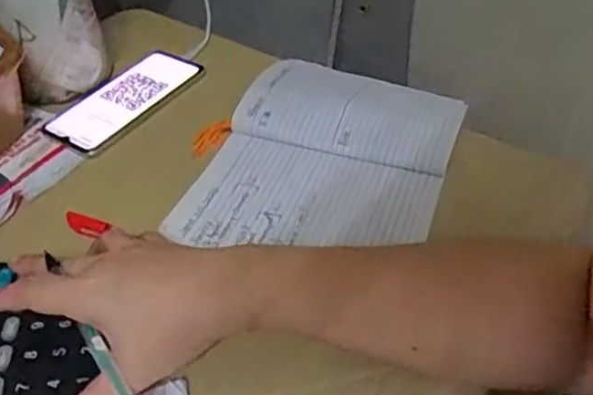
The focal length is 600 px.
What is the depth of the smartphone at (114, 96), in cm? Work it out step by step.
Edge pixels: (63, 142), (186, 59)
Actual size across the view ≈ 14.6 cm
Apparent size = sqrt((186 - 63)^2 + (142 - 59)^2) = 148 px
Distance = focal length * actual size / apparent size = 600 * 14.6 / 148 = 59.2 cm
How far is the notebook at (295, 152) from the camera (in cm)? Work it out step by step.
Edge pixels: (168, 214), (434, 212)
Actual size across the view ≈ 23.3 cm
Apparent size = sqrt((434 - 168)^2 + (214 - 212)^2) = 266 px
Distance = focal length * actual size / apparent size = 600 * 23.3 / 266 = 52.6 cm
